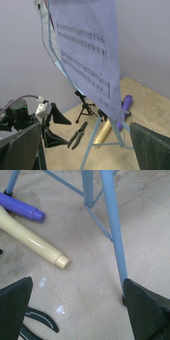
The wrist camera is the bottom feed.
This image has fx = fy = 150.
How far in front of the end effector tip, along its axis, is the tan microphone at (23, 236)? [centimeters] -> ~16.4 cm.
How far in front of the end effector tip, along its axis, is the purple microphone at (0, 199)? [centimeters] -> ~25.3 cm.
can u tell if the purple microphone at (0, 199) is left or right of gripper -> Left.
